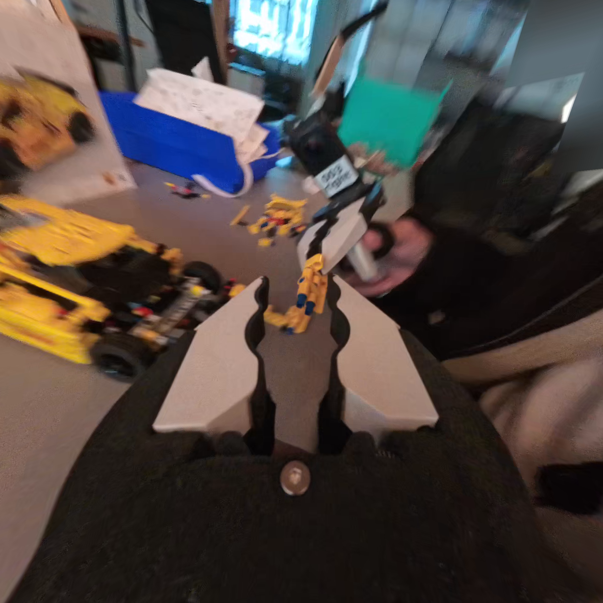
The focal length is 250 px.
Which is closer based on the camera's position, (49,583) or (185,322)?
(49,583)

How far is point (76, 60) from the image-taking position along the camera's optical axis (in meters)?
0.334

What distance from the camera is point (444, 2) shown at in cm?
431.7

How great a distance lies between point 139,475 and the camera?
0.053 m

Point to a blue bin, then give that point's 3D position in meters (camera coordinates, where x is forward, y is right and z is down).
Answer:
(169, 140), at (0.468, -0.244, -0.298)

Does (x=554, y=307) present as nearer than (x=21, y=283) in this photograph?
No

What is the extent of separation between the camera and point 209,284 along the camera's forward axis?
255 millimetres

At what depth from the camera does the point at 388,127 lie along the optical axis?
1.139 m

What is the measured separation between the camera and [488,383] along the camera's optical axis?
0.303m

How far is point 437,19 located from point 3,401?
7.092 m

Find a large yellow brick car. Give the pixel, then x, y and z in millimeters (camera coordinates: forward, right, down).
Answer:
(98, 293), at (190, -153, -6)

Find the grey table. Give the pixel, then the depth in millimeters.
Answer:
[202,228], 384 millimeters

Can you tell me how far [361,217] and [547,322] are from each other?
0.189 metres

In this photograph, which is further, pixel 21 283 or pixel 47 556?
pixel 21 283

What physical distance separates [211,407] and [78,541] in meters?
0.031

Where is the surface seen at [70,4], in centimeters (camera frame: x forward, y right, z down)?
(276.1, -251.8, -324.5)

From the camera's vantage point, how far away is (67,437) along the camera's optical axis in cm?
15.9

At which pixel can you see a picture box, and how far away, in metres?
[49,130], 0.320 metres

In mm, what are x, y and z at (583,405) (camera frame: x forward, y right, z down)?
(199, 222, 82)

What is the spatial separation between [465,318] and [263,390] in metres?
0.288

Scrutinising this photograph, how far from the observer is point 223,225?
40.6 cm
